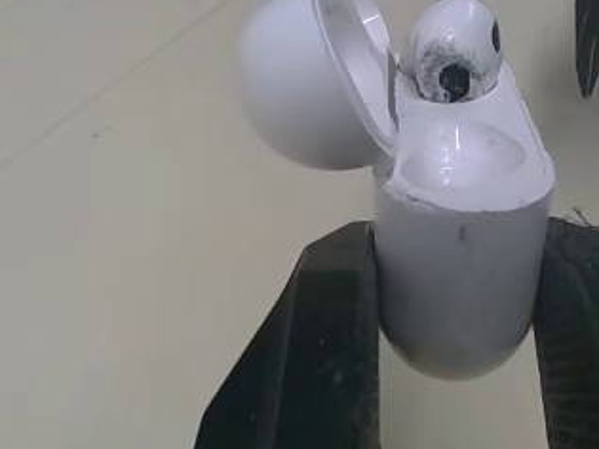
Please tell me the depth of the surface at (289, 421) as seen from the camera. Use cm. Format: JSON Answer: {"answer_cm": 6.4}
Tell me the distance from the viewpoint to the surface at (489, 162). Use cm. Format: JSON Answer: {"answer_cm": 7.8}
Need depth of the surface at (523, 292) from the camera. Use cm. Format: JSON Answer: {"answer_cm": 8.2}
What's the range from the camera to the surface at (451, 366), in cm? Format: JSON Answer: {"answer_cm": 8.7}
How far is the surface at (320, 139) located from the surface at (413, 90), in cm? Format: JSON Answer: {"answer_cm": 1.4}
